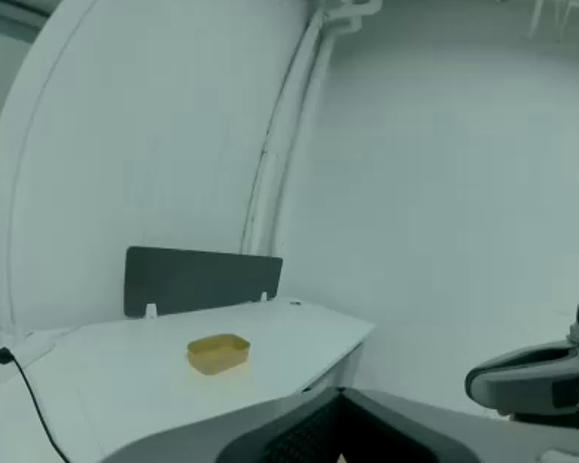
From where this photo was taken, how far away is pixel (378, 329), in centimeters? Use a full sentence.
Pixel (378, 329) lies at roughly 107.2 centimeters from the camera.
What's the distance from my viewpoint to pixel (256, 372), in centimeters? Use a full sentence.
Pixel (256, 372) sits 52.3 centimeters from the camera.
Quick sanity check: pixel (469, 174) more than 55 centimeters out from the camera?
yep
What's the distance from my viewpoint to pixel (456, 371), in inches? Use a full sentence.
In this image, the depth of pixel (456, 371) is roughly 31.4 inches.
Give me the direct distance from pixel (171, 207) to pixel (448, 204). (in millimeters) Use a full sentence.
As the crow flies, pixel (171, 207) to pixel (448, 204) is 1283 millimeters.
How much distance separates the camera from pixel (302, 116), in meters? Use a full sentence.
From where the picture was taken, pixel (302, 116) is about 1.443 meters away.
